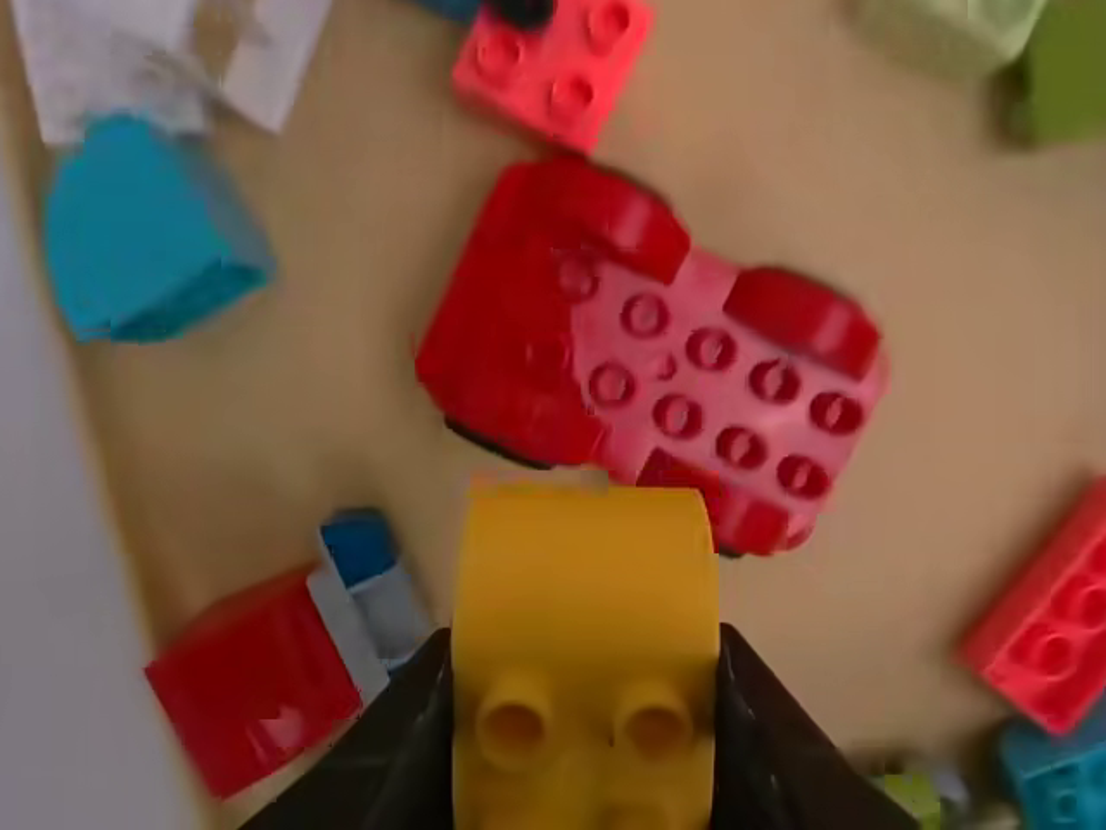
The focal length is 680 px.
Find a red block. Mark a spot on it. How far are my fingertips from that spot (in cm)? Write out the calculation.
Where the fingertips would meet: pixel (571, 666), depth ≈ 9.5 cm
Red block: pixel (597, 346), depth ≈ 13.5 cm
Forward = object depth − fingertip depth = 13.5 − 9.5 = 4.0 cm
Right of the fingertips ≈ 0.5 cm
Down from the fingertips ≈ -4.9 cm
Total distance = √(forward² + right² + down²) = √(4.0² + 0.5² + (-4.9)²) = 6.3 cm
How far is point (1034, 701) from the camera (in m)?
0.171
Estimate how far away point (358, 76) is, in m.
0.145
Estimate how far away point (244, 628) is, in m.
0.139
